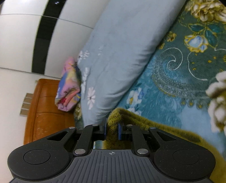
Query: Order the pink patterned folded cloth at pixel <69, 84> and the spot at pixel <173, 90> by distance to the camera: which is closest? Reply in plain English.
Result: Comparing the pink patterned folded cloth at pixel <69, 84> and the spot at pixel <173, 90>, the smaller distance from the camera belongs to the spot at pixel <173, 90>.
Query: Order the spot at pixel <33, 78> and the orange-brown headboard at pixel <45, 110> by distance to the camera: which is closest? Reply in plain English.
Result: Comparing the spot at pixel <33, 78> and the orange-brown headboard at pixel <45, 110>, the smaller distance from the camera belongs to the orange-brown headboard at pixel <45, 110>.
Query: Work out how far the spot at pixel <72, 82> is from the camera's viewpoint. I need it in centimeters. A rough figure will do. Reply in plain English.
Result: Measured from the camera, the spot at pixel <72, 82> is 109 centimeters away.
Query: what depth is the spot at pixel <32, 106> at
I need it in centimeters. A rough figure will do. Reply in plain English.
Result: The spot at pixel <32, 106> is at a depth of 110 centimeters.
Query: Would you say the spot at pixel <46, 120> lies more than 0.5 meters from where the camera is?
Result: yes
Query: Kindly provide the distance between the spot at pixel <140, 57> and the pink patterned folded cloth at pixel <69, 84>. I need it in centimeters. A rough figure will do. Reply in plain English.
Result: A straight line from the spot at pixel <140, 57> to the pink patterned folded cloth at pixel <69, 84> would be 91 centimeters long.
